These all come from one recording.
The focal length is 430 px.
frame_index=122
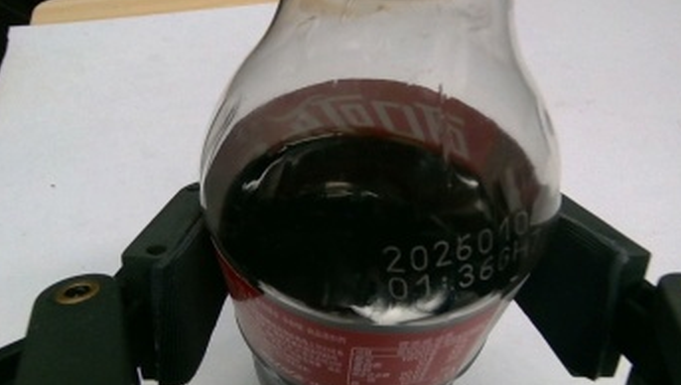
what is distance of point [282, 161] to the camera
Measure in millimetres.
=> around 71 mm
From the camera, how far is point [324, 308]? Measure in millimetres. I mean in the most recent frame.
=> around 67 mm
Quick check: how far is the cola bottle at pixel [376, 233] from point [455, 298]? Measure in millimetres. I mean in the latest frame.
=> around 17 mm
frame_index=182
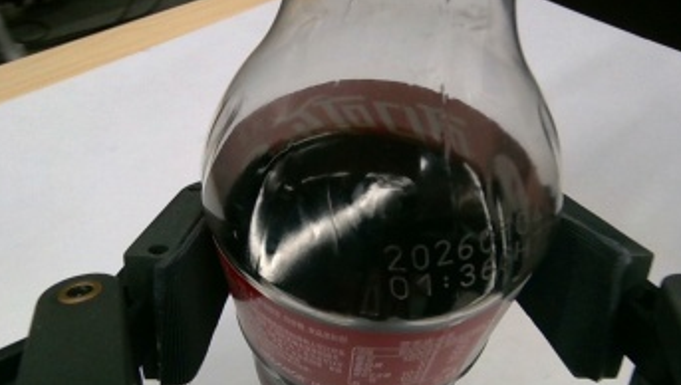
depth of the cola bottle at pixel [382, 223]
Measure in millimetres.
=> around 68 mm
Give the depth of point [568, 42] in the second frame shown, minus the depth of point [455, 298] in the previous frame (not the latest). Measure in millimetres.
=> 369 mm
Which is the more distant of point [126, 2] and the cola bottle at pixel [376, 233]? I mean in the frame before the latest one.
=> point [126, 2]
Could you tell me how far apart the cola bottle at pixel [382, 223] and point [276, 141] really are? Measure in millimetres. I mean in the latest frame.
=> around 22 mm
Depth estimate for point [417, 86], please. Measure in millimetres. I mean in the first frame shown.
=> around 68 mm
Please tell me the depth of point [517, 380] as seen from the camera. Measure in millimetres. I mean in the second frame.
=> around 215 mm
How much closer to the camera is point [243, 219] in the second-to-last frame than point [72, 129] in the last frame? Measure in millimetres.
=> 254 mm
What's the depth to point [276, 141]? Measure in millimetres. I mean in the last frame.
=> around 73 mm
